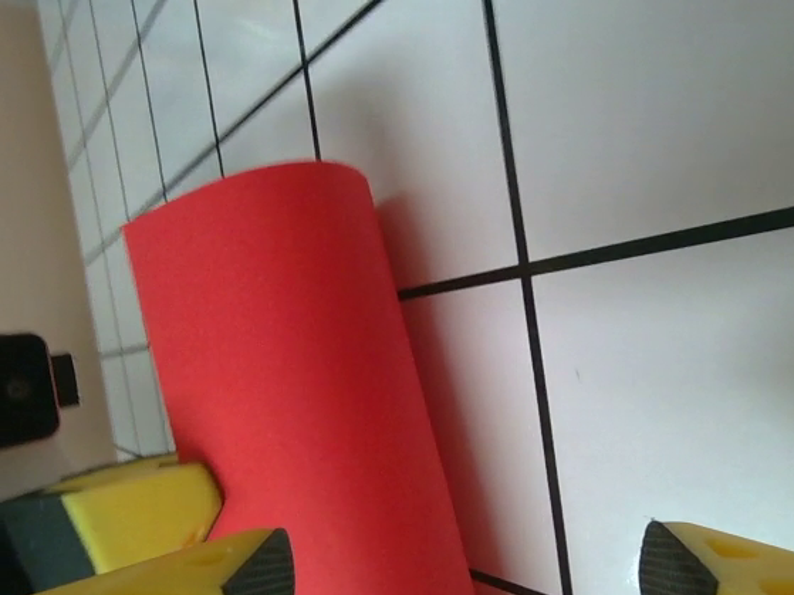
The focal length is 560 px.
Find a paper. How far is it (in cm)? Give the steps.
Location: (284, 399)
Edges: (210, 467), (426, 411)
Size in the image = √((426 - 210)² + (467 - 411)²) = 223 px
Actual size ≈ 6.7 cm
Distance = focal length × actual size / size in the image = 560 × 6.7 / 223 = 16.8 cm
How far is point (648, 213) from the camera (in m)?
0.131
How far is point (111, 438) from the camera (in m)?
0.628
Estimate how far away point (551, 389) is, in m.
0.159
